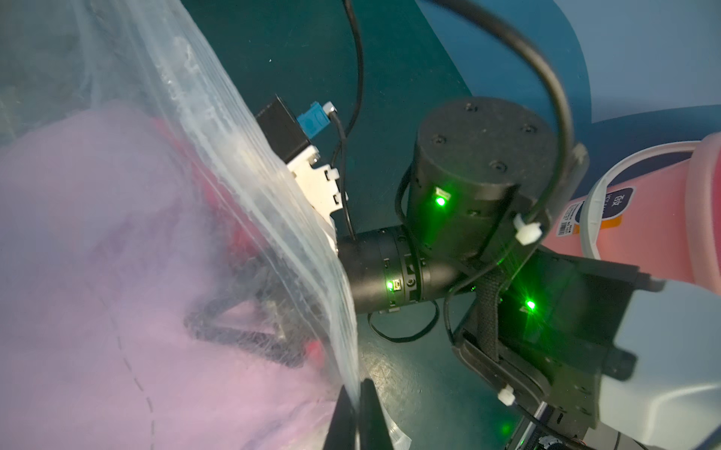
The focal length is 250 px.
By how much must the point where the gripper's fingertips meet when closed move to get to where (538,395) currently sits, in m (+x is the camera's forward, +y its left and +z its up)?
(0.036, -0.095, -0.029)

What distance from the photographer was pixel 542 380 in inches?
5.20

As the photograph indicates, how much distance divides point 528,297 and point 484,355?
1.56 inches

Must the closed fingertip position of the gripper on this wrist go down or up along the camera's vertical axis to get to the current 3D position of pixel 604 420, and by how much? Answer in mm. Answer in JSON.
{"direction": "down", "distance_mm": 33}

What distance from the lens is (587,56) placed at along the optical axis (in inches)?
12.01

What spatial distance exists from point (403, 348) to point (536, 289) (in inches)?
7.28

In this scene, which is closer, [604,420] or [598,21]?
[604,420]

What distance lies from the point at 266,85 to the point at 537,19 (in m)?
0.340

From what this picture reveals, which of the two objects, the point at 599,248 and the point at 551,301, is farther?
the point at 599,248

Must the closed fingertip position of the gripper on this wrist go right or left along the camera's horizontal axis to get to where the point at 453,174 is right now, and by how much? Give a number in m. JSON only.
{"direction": "right", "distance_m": 0.040}

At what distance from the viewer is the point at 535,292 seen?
0.138m

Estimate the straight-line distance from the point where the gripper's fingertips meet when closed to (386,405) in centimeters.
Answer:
22.4

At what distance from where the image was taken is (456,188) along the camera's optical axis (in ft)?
0.358

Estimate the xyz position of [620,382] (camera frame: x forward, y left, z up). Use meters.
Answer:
(0.107, -0.112, -0.060)

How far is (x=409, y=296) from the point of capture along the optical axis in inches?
6.51

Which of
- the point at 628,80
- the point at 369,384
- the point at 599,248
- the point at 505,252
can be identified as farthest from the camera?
the point at 628,80

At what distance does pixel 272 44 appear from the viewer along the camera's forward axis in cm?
27.3

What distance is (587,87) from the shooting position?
1.052 ft

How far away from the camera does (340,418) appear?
7.2 centimetres

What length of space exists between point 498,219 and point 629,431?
103 mm

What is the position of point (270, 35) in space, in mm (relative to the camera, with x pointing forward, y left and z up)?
(273, 94, 201)

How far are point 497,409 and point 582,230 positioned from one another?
234mm

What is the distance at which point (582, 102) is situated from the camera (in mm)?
333

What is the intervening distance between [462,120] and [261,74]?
23.6 centimetres

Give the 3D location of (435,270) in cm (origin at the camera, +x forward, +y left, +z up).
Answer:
(15.9, -4.9, -2.3)

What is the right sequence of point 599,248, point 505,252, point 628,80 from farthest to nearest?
point 628,80, point 599,248, point 505,252
